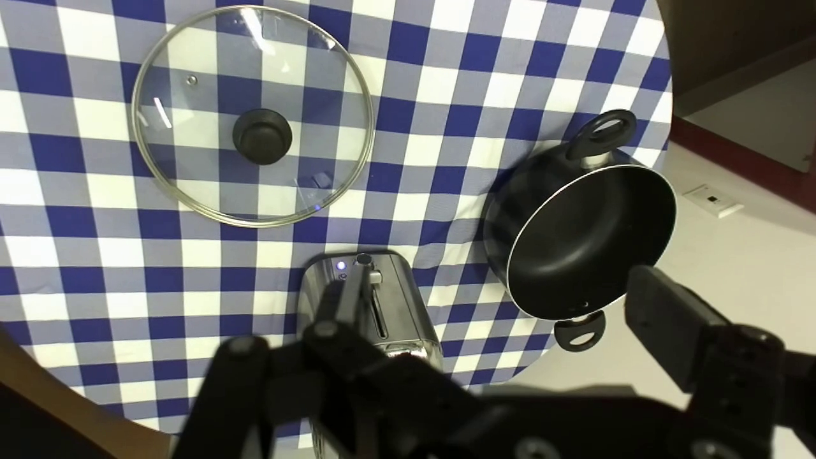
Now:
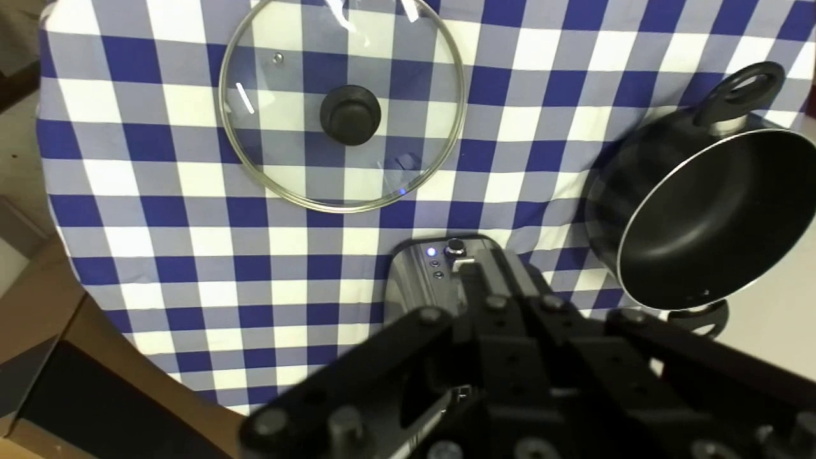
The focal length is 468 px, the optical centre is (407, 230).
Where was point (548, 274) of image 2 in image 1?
[453, 287]
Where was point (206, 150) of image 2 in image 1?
[117, 163]
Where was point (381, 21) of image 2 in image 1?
[294, 51]
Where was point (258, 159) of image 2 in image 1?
[171, 173]
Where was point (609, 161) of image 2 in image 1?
[502, 186]
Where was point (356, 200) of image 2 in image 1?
[270, 215]
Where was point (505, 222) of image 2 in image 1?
[412, 239]
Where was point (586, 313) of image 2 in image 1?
[488, 325]
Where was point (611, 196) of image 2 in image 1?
[504, 218]
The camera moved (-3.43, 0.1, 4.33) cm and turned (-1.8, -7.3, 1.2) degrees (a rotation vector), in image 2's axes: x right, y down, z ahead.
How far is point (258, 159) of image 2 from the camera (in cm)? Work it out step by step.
Same point in image 1: (171, 173)
Lens distortion: small
Corrected for the turn = (171, 173) rotated by (1.8, 7.3, -1.2) degrees = (240, 166)
Shift in x = 240 - 258 = -18 px
Pixels from centre = 240 - 407 = -167 px
Depth = (focal length * move right - pixels from centre * move ahead) / shift = (468 * (-3.43) - (-167) * 4.33) / (-18) = (-1605.24 - (-723.11)) / (-18) = -882.13 / (-18) = 49.0 cm
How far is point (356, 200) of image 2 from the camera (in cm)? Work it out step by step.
Same point in image 1: (270, 215)
Lens distortion: small
Corrected for the turn = (270, 215) rotated by (1.8, 7.3, -1.2) degrees = (332, 203)
Shift in x = 332 - 356 = -24 px
Pixels from centre = 332 - 407 = -75 px
Depth = (focal length * move right - pixels from centre * move ahead) / shift = (468 * (-3.43) - (-75) * 4.33) / (-24) = (-1605.24 - (-324.75)) / (-24) = -1280.49 / (-24) = 53.4 cm
